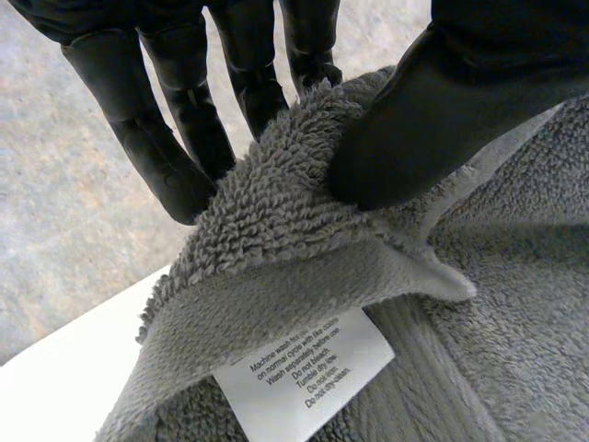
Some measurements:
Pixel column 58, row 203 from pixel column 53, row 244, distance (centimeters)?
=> 6.2cm.
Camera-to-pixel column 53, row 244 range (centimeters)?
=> 52.4cm.
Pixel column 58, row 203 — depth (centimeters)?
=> 51.6cm.
